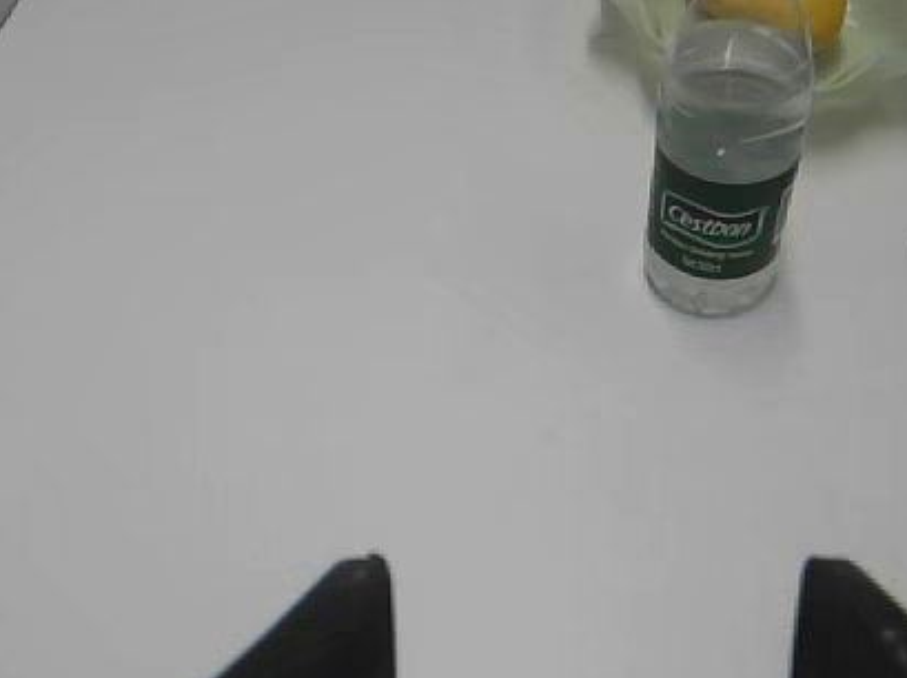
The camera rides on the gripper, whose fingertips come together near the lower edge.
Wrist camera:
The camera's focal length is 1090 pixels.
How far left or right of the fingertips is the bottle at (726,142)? Right by 5.5 cm.
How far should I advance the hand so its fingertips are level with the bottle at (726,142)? ~31.0 cm.
